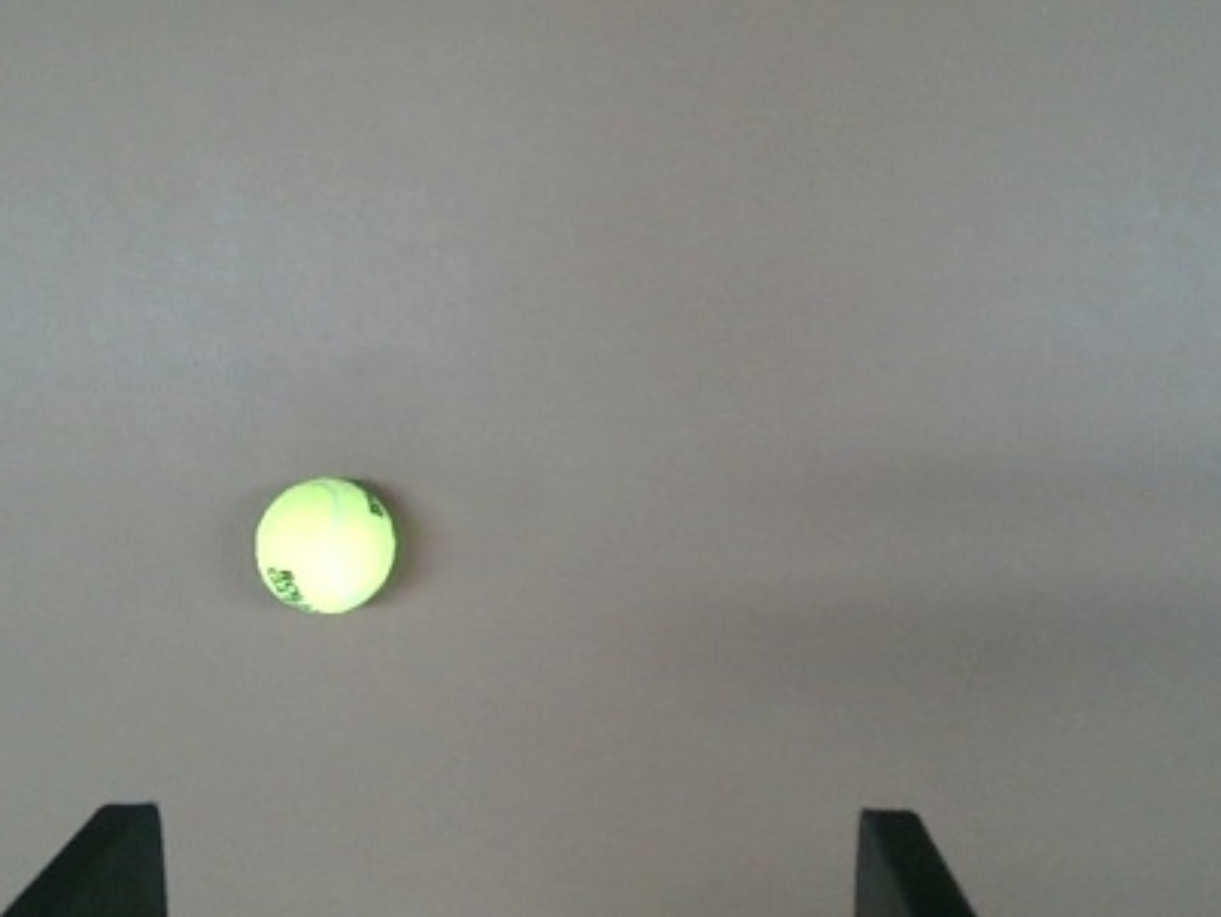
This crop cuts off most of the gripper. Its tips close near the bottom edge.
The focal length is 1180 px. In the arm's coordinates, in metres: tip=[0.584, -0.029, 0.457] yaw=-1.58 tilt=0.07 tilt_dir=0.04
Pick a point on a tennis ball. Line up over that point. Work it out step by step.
Tennis ball: pixel (326, 542)
Where the gripper would land: (570, 535)
Gap right in the picture ≈ -0.116 m
Gap up in the picture ≈ 0.005 m
Picture right, in the arm's axes = (cos(yaw), sin(yaw)) = (cos(-1.58), sin(-1.58)) = (-0.009, -1.000)
Picture up, in the arm's axes = (-sin(yaw), cos(yaw)) = (1.000, -0.009)
Move = gap right × picture right + gap up × picture up = -0.116 × (-0.009, -1.000) + 0.005 × (1.000, -0.009) = (0.006, 0.116) m
Goal = tip + move = (0.584, -0.029) + (0.006, 0.116) = (0.590, 0.087) m
Distance to move = √(0.006² + 0.116²) = 0.116 m
Lined up to begin with (within 0.02 m)? 0.116 ≥ 0.02, so no
